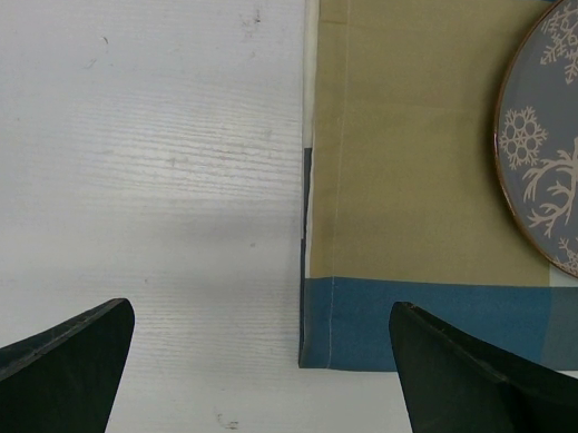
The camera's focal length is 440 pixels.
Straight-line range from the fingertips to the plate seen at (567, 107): 27.9 centimeters.
